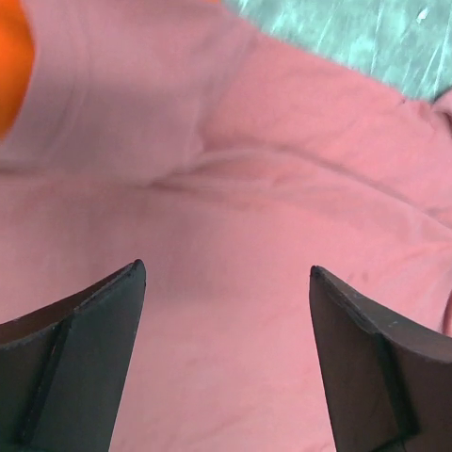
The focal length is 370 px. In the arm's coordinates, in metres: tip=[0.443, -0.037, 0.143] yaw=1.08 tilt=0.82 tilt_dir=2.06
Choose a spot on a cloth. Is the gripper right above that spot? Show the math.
Cloth: at (209, 151)
Going straight down, the gripper lands at: (139, 215)
Gap right in the image ≈ 0.053 m
Gap up in the image ≈ 0.044 m
Image right, in the arm's axes = (cos(yaw), sin(yaw)) = (cos(1.08), sin(1.08)) = (0.471, 0.882)
Image up, in the arm's axes = (-sin(yaw), cos(yaw)) = (-0.882, 0.471)
Move = gap right · image right + gap up · image up = 0.053 · (0.471, 0.882) + 0.044 · (-0.882, 0.471) = (-0.014, 0.067) m
New position = tip + move = (0.443, -0.037) + (-0.014, 0.067) = (0.429, 0.030) m
Distance to move = √((-0.014)² + 0.067²) = 0.068 m
Lined up (within 0.02 m)? 0.068 ≥ 0.02, so no
